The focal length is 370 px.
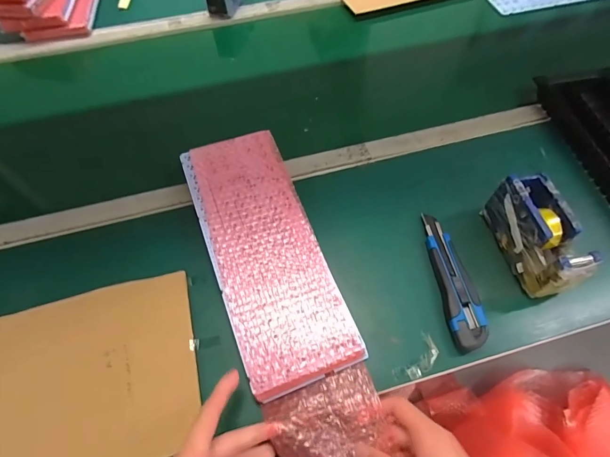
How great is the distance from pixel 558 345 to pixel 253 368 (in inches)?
54.28

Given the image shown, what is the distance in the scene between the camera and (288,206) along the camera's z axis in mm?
486

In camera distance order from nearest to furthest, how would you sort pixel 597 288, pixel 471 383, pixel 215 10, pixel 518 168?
pixel 597 288, pixel 518 168, pixel 215 10, pixel 471 383

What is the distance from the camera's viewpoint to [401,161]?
0.553 meters

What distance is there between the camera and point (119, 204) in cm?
54.4

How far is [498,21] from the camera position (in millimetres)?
766

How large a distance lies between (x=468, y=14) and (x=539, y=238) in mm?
638

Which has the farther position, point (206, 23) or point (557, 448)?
point (557, 448)

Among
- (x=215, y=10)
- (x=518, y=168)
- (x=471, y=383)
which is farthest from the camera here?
(x=471, y=383)

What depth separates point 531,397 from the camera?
1024 mm

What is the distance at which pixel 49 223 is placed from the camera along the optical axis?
51.2 cm

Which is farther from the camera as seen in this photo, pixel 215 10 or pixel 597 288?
pixel 215 10

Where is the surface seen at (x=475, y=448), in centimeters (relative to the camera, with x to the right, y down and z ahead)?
(40.7, 52.6, 87.8)

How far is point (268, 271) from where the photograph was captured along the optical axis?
1.422 feet

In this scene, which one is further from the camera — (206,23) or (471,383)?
(471,383)

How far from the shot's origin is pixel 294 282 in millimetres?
428

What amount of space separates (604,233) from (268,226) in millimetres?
440

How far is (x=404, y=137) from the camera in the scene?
0.582m

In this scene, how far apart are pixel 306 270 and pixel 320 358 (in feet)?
0.331

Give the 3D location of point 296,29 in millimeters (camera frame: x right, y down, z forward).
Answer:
(-22, -493, 911)

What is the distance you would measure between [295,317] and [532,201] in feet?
0.971

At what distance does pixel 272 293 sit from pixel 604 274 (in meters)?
0.408

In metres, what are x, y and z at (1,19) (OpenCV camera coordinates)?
(-0.575, -0.395, 0.697)
